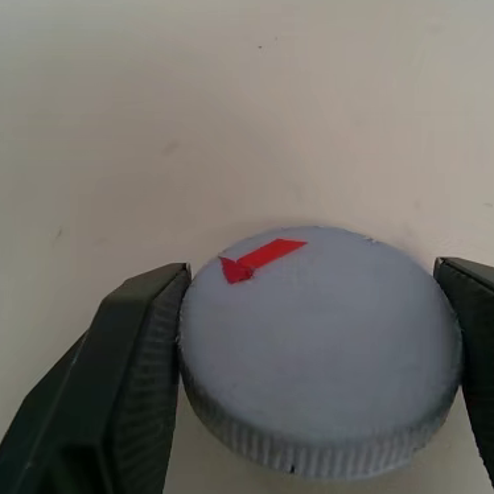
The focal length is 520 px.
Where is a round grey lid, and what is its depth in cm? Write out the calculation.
Location: (320, 345)
Endpoints: (180, 352), (461, 352)
Size in the image = 461 − 180 = 281 px
Physical size ≈ 4.5 cm
Depth = focal length × physical size / size in the image = 520 × 4.5 / 281 = 8.3 cm
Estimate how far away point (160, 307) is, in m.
0.079
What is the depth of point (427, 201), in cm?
12.4
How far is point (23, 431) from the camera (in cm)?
6.1
